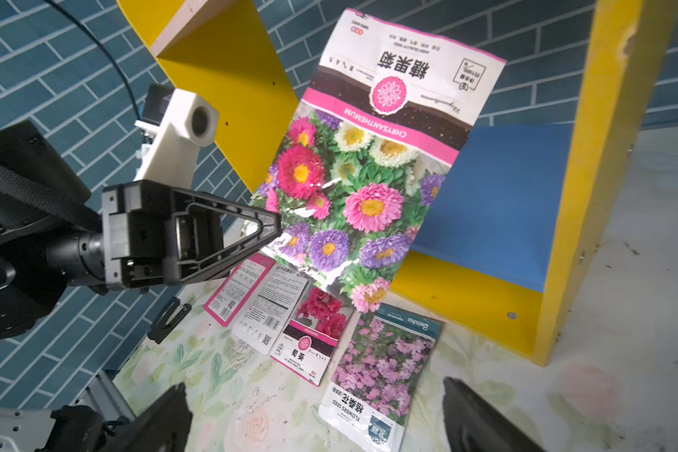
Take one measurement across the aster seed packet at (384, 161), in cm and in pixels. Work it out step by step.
Physical size ≈ 12.2 cm
Edge pixels: (293, 116), (439, 189)
Apparent size = sqrt((439 - 293)^2 + (189 - 116)^2) = 163 px
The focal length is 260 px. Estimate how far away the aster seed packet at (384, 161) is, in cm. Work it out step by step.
Depth = focal length * physical size / apparent size = 260 * 12.2 / 163 = 19.5 cm
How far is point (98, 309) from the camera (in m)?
0.651
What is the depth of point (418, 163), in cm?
18.3
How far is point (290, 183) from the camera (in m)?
0.208
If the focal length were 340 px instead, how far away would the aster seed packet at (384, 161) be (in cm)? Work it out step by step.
Depth = focal length * physical size / apparent size = 340 * 12.2 / 163 = 25.4 cm
